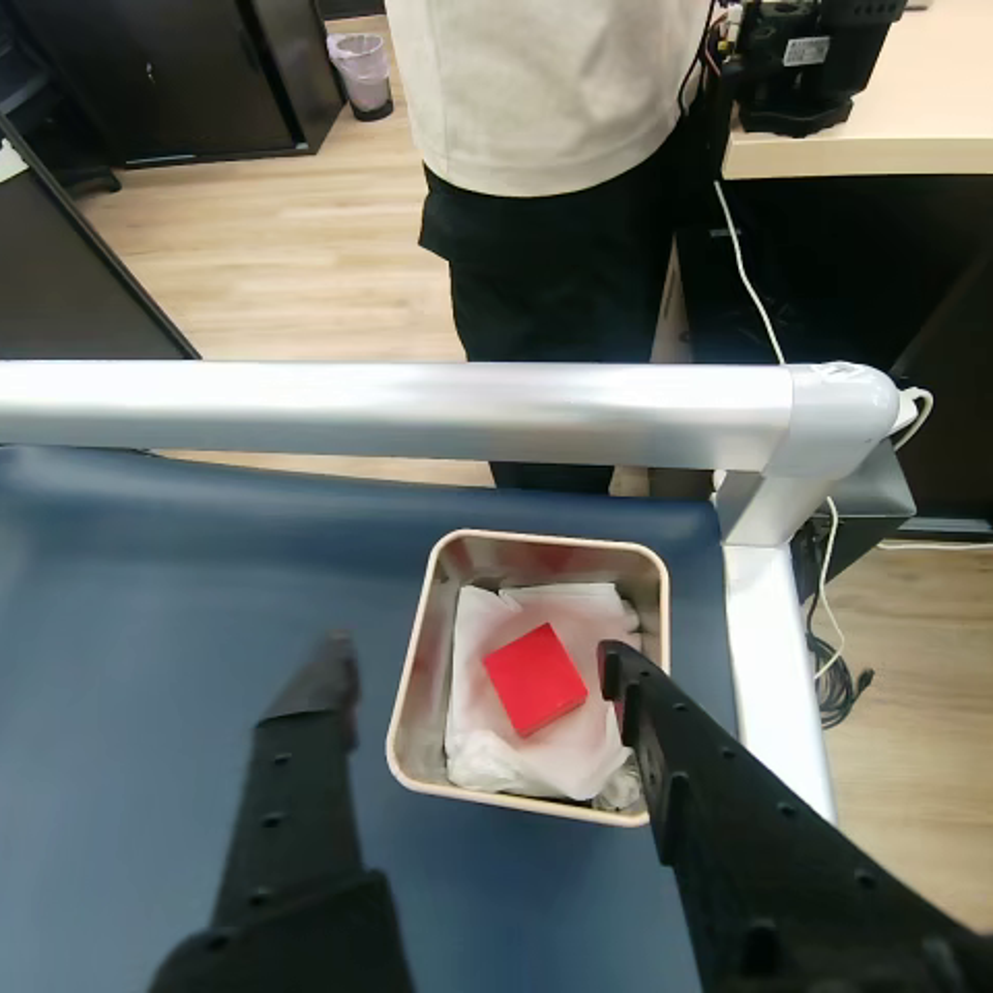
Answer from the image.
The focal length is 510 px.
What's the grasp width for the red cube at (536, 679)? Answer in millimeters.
Around 28 mm across.

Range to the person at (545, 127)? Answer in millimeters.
Somewhere near 420 mm.

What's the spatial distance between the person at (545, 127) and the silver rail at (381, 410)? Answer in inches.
~14.6 in

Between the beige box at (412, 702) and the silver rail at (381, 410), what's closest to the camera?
The beige box, by the look of it.

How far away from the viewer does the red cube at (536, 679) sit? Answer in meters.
0.172 m from the camera.

